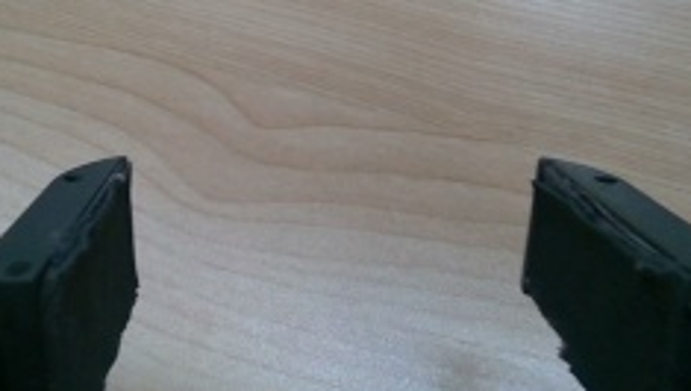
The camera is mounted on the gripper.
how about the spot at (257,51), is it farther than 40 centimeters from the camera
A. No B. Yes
A. No
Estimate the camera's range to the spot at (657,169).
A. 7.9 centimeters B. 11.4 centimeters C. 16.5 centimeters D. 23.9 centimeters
C. 16.5 centimeters
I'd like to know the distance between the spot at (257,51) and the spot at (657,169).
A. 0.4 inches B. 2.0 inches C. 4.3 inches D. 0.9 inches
C. 4.3 inches
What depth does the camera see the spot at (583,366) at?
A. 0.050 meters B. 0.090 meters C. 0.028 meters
B. 0.090 meters
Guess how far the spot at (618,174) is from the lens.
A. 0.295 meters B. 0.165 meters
B. 0.165 meters
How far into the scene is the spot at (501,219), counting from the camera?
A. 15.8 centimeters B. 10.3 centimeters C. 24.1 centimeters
A. 15.8 centimeters
